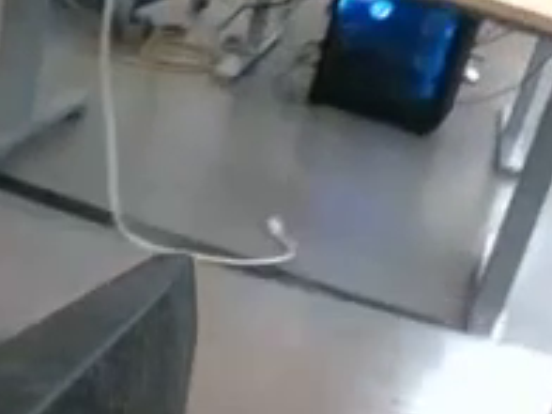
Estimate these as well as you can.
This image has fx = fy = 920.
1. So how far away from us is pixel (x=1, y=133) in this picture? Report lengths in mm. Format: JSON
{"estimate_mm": 2253}
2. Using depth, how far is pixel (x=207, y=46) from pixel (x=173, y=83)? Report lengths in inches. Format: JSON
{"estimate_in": 15.3}
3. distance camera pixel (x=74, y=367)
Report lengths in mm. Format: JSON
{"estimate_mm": 78}
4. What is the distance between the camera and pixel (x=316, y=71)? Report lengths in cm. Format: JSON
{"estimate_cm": 313.1}
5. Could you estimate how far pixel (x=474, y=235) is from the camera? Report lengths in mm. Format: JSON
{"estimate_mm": 2518}
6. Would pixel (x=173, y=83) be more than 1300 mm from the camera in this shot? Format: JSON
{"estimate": true}
